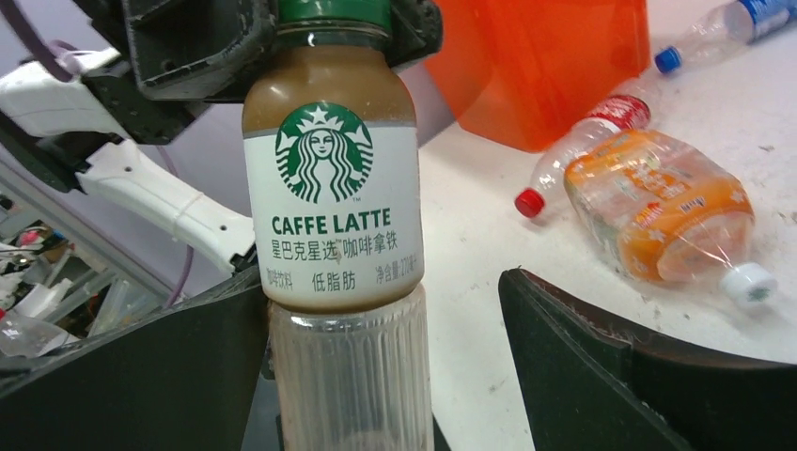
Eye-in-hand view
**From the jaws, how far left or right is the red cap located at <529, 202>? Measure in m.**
0.15 meters to the right

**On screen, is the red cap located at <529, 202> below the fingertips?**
no

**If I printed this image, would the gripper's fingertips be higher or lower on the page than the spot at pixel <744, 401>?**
higher

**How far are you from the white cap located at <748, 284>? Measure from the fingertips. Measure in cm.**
28 centimeters

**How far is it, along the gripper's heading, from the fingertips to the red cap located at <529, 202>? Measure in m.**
0.23 meters

